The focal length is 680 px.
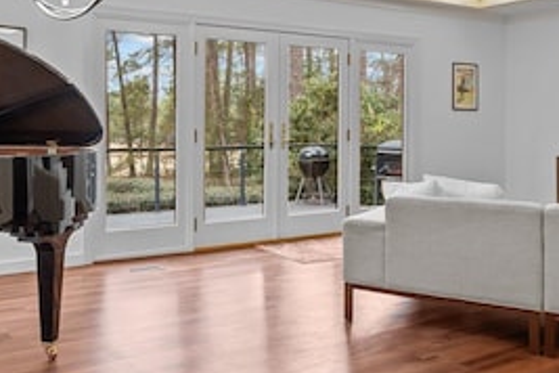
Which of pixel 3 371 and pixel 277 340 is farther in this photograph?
pixel 277 340

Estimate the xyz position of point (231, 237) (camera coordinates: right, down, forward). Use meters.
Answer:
(-0.44, 0.44, 6.13)

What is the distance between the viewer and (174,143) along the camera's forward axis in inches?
225

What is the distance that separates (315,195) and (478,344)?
3.22m

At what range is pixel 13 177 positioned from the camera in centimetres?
249

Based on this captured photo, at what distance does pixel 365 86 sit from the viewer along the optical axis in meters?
6.98

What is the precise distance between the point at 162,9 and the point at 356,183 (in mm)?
2703

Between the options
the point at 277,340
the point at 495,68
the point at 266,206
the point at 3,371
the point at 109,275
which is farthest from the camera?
the point at 495,68

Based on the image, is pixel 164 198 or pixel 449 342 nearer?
pixel 449 342

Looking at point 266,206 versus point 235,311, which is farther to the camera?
point 266,206

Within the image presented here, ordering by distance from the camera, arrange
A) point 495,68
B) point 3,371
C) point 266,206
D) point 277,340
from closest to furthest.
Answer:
point 3,371, point 277,340, point 266,206, point 495,68

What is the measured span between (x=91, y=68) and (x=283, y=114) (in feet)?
6.33

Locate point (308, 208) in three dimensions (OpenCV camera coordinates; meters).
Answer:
(0.26, 0.19, 6.66)

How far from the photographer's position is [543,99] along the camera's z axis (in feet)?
25.7

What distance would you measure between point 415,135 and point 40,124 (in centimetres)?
501

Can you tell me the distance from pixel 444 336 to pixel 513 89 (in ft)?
16.7

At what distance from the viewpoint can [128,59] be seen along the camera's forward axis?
5423 millimetres

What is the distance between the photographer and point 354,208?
6.97m

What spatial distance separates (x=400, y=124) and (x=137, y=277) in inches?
142

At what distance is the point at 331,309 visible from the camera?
4.20 m

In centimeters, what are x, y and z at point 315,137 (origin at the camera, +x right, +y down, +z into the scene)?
(33, -49, 663)

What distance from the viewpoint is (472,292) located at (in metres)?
3.62

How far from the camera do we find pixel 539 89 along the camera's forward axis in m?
7.87
